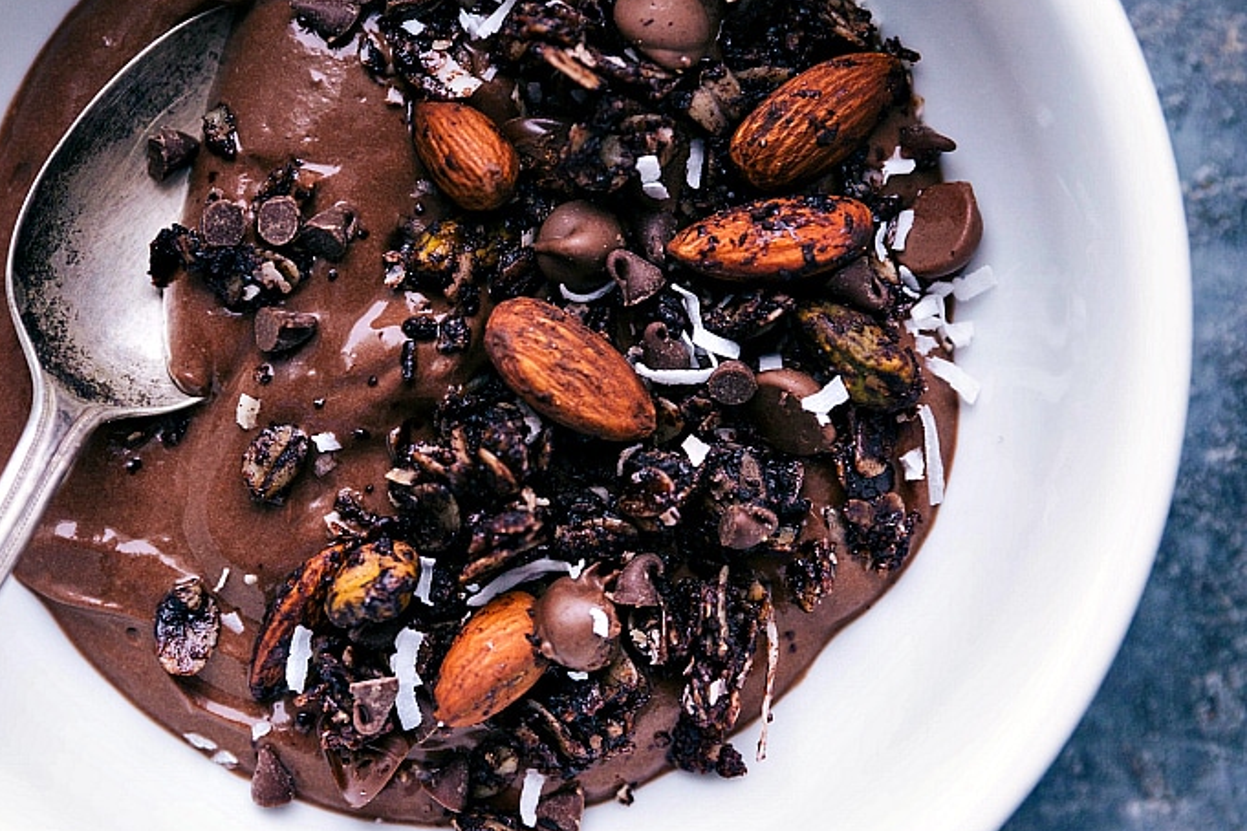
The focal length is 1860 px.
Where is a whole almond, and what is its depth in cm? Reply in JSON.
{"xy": [775, 238], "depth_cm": 20.1}
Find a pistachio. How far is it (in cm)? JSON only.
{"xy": [863, 354], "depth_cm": 20.3}
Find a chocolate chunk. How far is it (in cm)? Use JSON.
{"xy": [663, 17], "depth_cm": 20.2}
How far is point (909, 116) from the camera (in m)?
0.21
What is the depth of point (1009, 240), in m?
0.21
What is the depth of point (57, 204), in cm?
20.7
